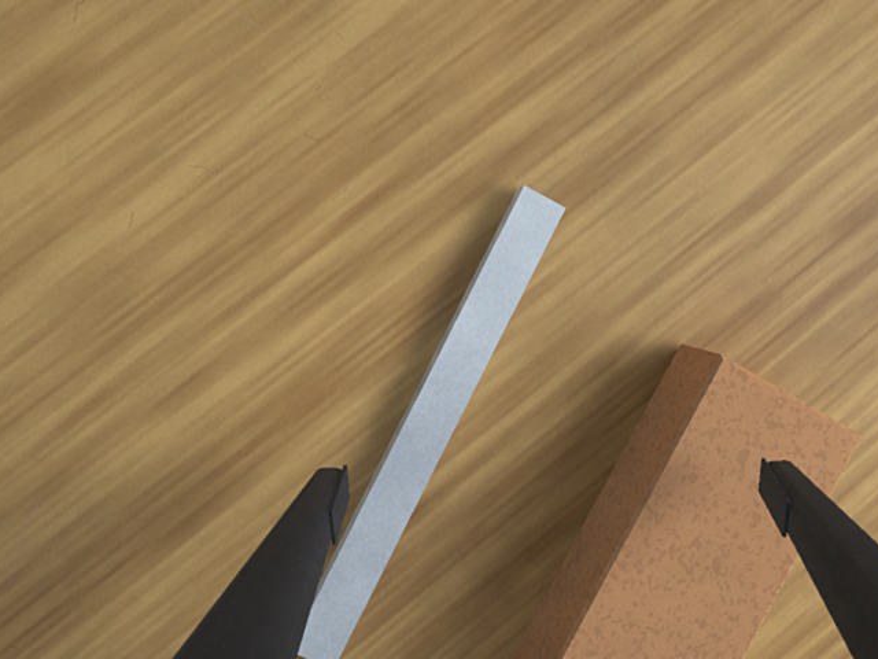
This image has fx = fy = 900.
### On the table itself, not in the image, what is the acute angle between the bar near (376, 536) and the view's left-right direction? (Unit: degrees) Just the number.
63

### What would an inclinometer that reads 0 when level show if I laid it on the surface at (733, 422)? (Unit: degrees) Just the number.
0

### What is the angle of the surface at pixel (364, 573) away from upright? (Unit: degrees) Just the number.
90

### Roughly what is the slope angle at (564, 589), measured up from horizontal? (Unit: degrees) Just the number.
90

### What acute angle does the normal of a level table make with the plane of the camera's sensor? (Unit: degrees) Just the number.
82

